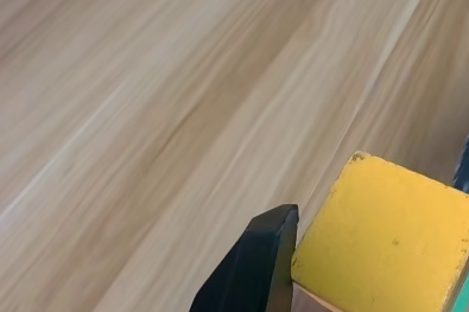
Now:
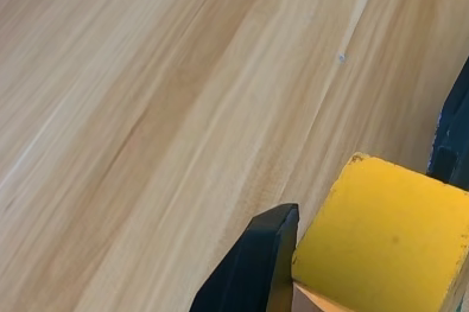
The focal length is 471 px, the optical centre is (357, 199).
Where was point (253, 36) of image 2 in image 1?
[297, 55]
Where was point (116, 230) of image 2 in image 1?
[166, 204]
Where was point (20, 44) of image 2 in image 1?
[86, 29]
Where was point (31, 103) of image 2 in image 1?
[93, 83]
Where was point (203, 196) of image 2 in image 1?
[244, 185]
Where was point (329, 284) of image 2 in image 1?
moved
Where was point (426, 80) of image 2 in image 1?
[441, 115]
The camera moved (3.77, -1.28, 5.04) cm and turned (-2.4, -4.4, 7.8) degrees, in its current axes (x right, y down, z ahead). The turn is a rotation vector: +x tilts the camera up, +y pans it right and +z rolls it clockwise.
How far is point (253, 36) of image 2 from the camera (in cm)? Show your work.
Same point in image 1: (297, 55)
Lens distortion: small
Corrected for the turn = (297, 55) rotated by (2.4, 4.4, -7.8) degrees = (312, 42)
Shift in x = 312 - 253 = 59 px
Pixels from centre = 312 - 357 = -45 px
Depth = (focal length * move right - pixels from centre * move ahead) / shift = (471 * 3.77 - (-45) * 5.04) / 59 = (1775.67 - (-226.8)) / 59 = 2002.47 / 59 = 33.9 cm
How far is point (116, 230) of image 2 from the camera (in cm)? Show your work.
Same point in image 1: (166, 204)
Lens distortion: small
Corrected for the turn = (166, 204) rotated by (2.4, 4.4, -7.8) degrees = (208, 207)
Shift in x = 208 - 116 = 92 px
Pixels from centre = 208 - 357 = -149 px
Depth = (focal length * move right - pixels from centre * move ahead) / shift = (471 * 3.77 - (-149) * 5.04) / 92 = (1775.67 - (-750.96)) / 92 = 2526.63 / 92 = 27.5 cm
